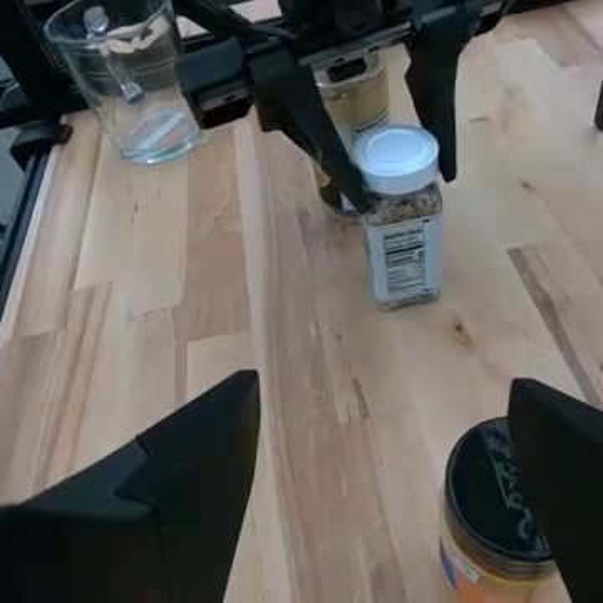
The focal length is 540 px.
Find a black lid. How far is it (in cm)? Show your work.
Pixel: (493, 516)
Opposite edges: (466, 433), (509, 556)
Size in pixels = √((509 − 466)² + (556 − 433)²) = 130 px
Real size ≈ 3.9 cm
Depth = focal length × real size ÷ size in pixels = 540 × 3.9 ÷ 130 = 16.2 cm
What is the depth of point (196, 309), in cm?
37.6
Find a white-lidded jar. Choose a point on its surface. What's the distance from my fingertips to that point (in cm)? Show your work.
Where the fingertips would meet: pixel (390, 398), depth ≈ 10.9 cm
White-lidded jar: pixel (396, 151), depth ≈ 28.2 cm
Ahead = object depth − fingertip depth = 28.2 − 10.9 = 17.3 cm
Right of the fingertips ≈ 2.0 cm
Down from the fingertips ≈ -9.9 cm
Distance = √(ahead² + right² + down²) = √(17.3² + 2.0² + (-9.9)²) = 20.0 cm
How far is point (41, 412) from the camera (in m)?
0.339
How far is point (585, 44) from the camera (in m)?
0.522
